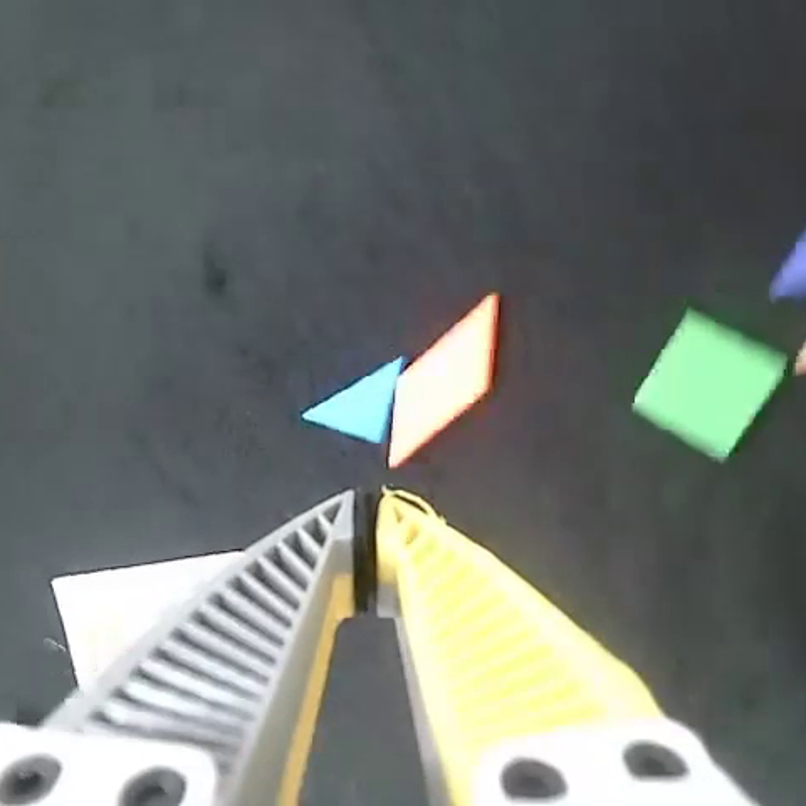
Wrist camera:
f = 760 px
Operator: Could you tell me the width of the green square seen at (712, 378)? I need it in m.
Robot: about 0.035 meters
